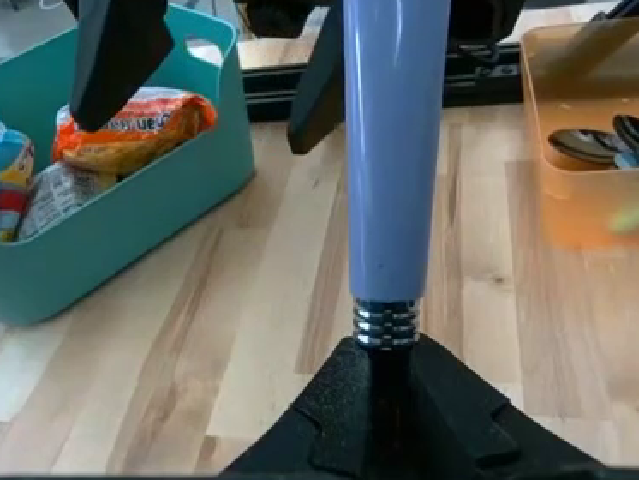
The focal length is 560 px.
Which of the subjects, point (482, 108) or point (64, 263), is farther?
point (482, 108)

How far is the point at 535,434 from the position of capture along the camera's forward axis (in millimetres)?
66

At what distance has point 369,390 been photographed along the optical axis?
81 millimetres

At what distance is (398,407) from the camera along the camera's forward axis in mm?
89

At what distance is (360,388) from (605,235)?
32.2 cm

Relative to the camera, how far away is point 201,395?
33.5cm

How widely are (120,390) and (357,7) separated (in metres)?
0.325

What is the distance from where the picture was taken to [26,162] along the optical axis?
40.1 centimetres

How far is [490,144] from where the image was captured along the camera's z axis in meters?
0.456

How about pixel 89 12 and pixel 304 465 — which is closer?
pixel 304 465

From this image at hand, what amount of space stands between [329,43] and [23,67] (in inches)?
15.63

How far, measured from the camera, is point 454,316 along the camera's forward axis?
0.341 m

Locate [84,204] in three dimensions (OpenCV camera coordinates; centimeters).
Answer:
(-15.5, -2.3, 37.0)

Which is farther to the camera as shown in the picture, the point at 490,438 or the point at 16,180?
the point at 16,180

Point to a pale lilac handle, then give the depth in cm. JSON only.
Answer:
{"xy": [389, 119], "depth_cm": 8.4}

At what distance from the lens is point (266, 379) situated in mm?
334

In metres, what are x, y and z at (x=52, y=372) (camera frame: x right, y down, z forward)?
(-0.179, 0.089, 0.370)

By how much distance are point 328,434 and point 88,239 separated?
1.172ft
